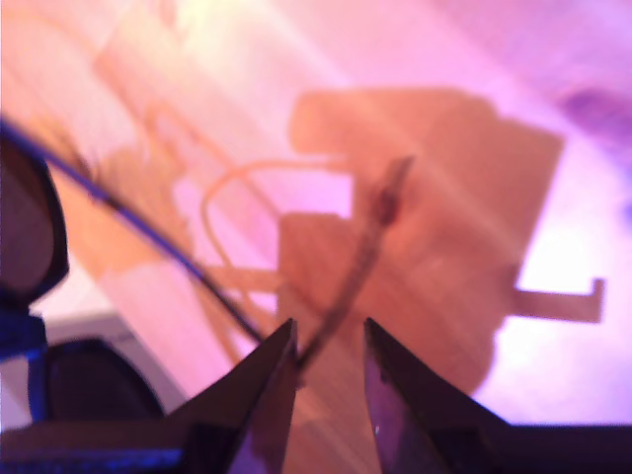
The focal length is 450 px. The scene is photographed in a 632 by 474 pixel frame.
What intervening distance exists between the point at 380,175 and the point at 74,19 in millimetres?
199

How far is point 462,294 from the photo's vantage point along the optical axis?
0.675 ft

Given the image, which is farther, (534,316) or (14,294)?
(534,316)

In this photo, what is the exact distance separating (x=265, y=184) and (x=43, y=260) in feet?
0.374

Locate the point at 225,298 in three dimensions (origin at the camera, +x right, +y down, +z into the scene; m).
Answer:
(-0.052, 0.032, 0.239)

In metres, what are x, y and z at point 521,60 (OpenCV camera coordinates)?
(0.086, -0.077, 0.193)

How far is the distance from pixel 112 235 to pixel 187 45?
113 mm

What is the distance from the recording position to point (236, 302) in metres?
0.237

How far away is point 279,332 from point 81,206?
0.197 m

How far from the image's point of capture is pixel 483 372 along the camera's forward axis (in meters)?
0.205

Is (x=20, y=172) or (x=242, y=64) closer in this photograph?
(x=20, y=172)

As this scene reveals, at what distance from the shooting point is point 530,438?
0.180 feet

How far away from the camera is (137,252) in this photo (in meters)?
0.253

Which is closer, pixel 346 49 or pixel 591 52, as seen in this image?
pixel 591 52

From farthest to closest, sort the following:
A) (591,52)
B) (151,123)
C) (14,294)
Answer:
(151,123) > (591,52) > (14,294)

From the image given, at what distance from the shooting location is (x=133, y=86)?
247 mm

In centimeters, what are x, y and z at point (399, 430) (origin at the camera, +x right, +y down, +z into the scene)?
(1.6, 3.9, 9.2)

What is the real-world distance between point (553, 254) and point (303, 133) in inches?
5.01

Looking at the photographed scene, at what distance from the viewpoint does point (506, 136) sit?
7.75 inches

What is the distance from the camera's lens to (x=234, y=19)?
22.8 cm

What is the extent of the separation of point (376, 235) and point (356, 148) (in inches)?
1.69

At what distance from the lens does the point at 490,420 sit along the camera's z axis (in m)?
0.078

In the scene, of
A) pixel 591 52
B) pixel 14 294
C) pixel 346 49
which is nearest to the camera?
pixel 14 294
